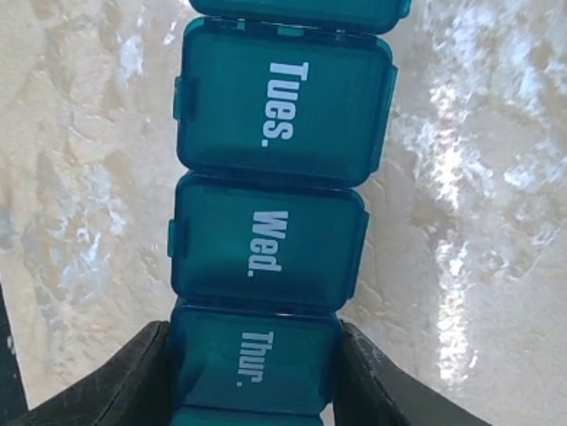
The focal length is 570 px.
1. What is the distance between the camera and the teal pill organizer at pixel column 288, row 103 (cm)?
10.5 centimeters
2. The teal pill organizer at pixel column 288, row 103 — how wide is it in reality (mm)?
27 millimeters
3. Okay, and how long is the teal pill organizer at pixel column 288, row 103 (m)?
0.040 meters
